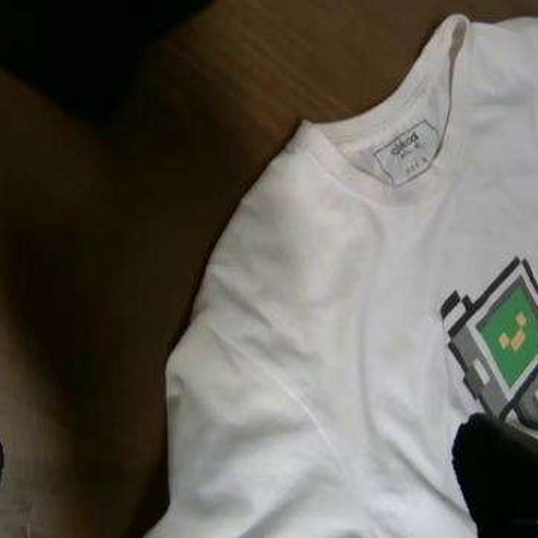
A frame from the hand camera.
How far apart are the jaw tips and the white fabric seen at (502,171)?
Answer:
37.3 cm
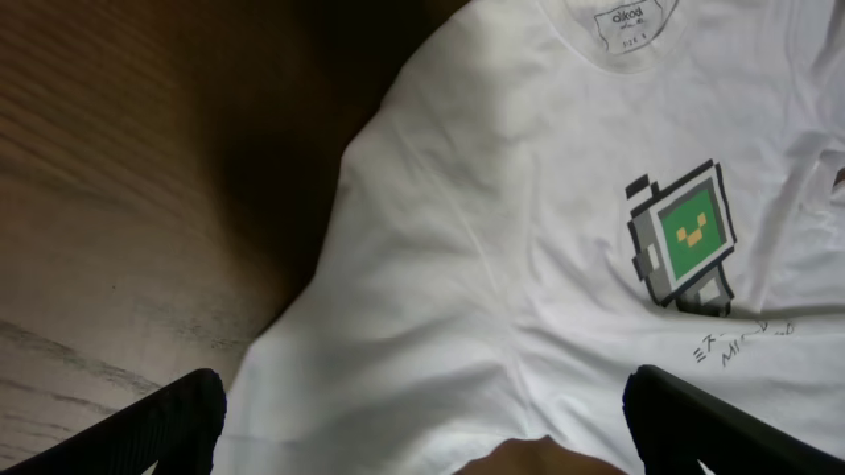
How far apart are the jaw tips and the white fabric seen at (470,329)?
Answer:
16.6 cm
